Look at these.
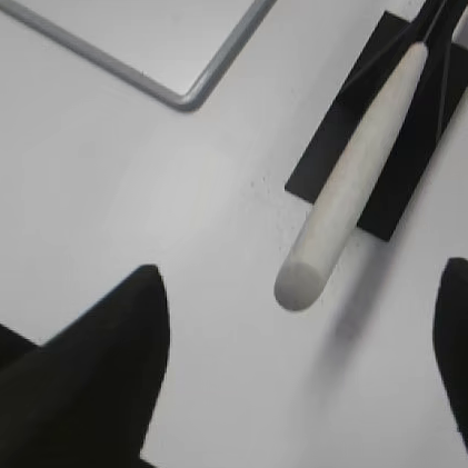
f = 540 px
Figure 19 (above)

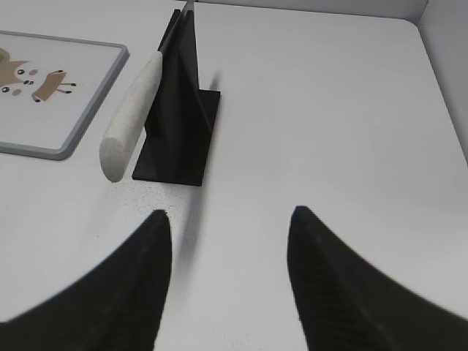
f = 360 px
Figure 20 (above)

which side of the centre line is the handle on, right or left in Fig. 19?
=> Right
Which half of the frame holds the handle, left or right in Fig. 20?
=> Left
